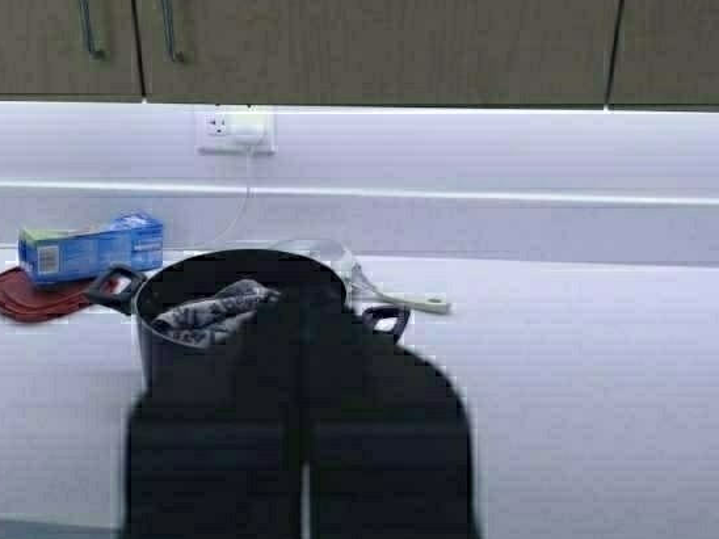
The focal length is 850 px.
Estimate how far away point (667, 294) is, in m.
1.06
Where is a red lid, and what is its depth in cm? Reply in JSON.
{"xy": [32, 297], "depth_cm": 105.4}
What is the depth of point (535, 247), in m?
1.15
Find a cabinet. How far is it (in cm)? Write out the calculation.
Location: (274, 26)
Opposite edges: (142, 36), (613, 36)
Apparent size = 613 - 142 = 471 px
Physical size ≈ 41.5 cm
Depth = focal length × physical size / apparent size = 850 × 41.5 / 471 = 74.9 cm
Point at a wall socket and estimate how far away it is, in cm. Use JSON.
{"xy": [235, 127], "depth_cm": 111.1}
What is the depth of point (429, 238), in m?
1.15
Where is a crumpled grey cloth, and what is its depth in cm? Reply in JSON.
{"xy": [214, 311], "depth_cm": 88.1}
